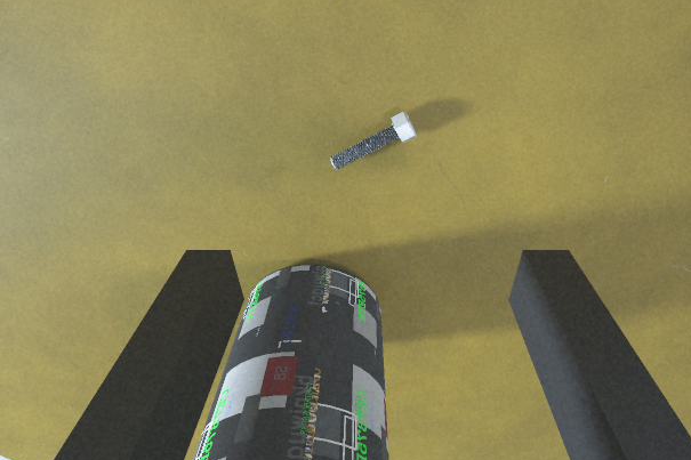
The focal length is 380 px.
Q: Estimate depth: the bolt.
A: Its depth is about 13.5 centimetres.
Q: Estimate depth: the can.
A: Its depth is about 12.1 centimetres.
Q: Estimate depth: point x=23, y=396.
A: Its depth is about 23.2 centimetres.
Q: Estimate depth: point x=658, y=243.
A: Its depth is about 17.0 centimetres.
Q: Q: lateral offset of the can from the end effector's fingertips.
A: Looks like 2.3 centimetres to the left.
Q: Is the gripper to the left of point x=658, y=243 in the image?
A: yes
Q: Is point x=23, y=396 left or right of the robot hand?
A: Left, no doubt.
